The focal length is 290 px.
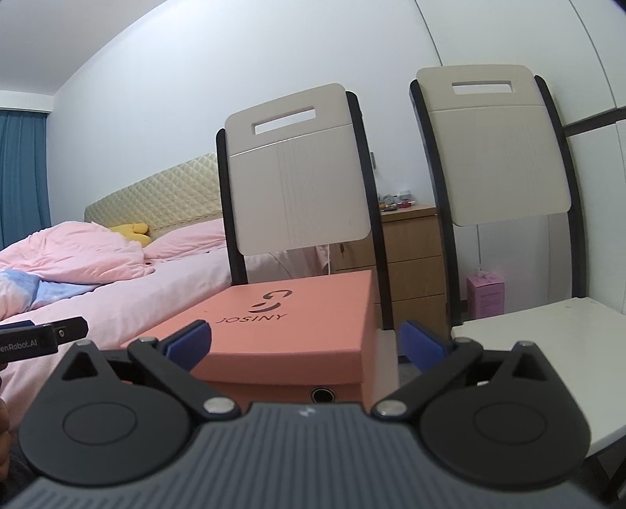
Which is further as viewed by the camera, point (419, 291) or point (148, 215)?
point (148, 215)

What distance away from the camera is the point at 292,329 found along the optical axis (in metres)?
0.311

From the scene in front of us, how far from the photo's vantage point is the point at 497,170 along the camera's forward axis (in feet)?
1.501

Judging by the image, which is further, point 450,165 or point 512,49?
point 512,49

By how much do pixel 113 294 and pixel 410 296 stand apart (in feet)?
3.025

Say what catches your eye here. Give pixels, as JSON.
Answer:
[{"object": "white seat", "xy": [548, 352]}]

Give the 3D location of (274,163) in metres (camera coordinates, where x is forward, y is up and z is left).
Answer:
(0.602, 0.192, 0.064)

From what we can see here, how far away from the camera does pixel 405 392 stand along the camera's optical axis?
0.200ft

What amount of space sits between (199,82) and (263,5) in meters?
0.661

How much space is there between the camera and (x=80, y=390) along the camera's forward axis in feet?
0.163

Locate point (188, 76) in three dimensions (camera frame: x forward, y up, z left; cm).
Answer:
(152.5, 114.1, 74.9)

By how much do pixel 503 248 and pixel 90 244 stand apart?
1.640 metres

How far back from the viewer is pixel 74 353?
6.6 cm

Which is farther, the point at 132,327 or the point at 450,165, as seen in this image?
the point at 450,165

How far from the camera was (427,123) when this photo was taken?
48.8 centimetres

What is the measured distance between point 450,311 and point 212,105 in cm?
163.3

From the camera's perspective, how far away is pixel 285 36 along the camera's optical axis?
1.341 metres

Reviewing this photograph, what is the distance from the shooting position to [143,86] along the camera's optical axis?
1.624 meters
